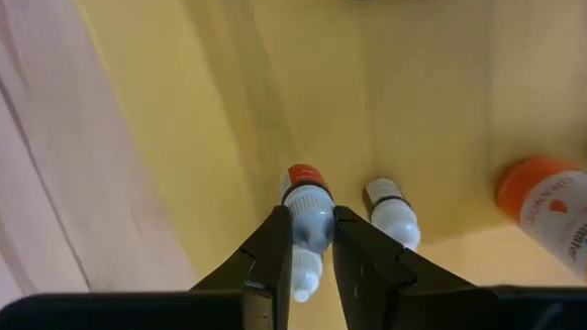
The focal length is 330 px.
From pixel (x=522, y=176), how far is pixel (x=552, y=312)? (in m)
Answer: approx. 0.136 meters
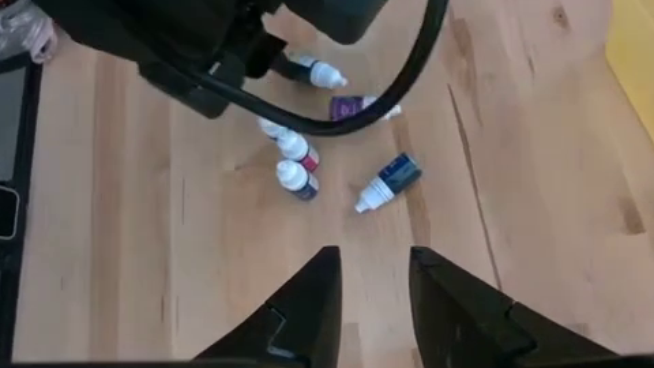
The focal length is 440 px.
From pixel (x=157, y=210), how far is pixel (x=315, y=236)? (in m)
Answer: approx. 0.132 meters
